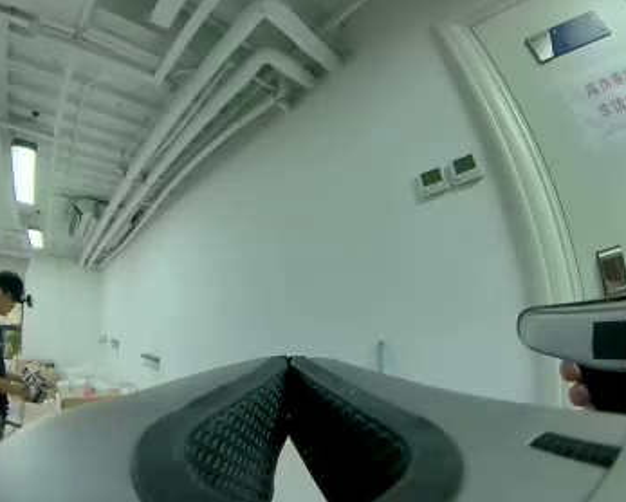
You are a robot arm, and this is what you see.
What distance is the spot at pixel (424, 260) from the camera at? about 859 mm
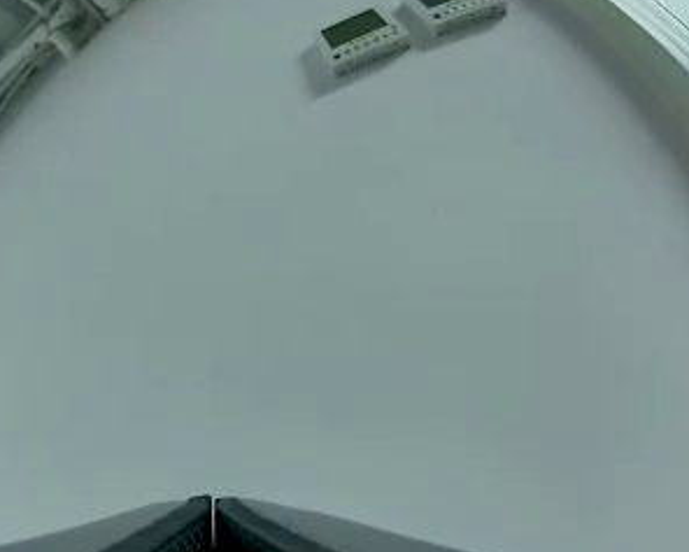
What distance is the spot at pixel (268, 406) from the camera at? about 244 mm
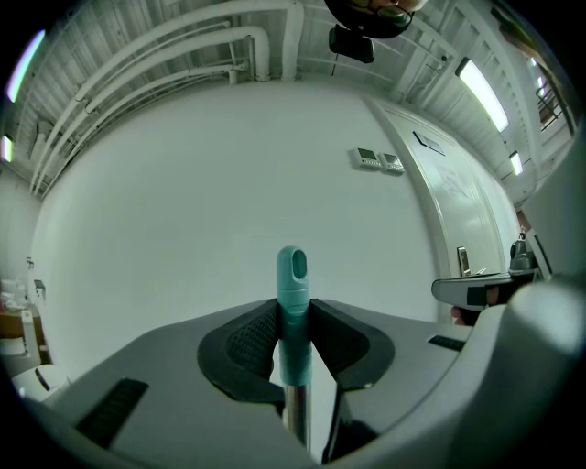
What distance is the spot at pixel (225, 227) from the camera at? about 312 mm
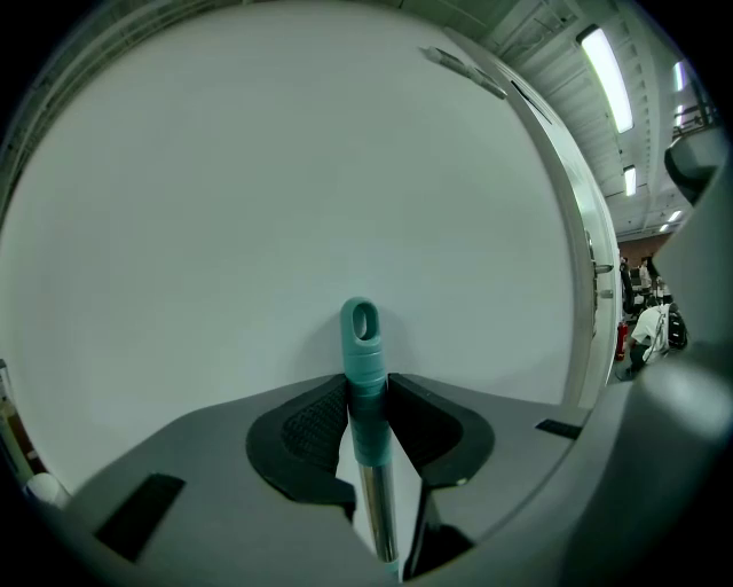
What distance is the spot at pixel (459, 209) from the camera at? about 135 mm
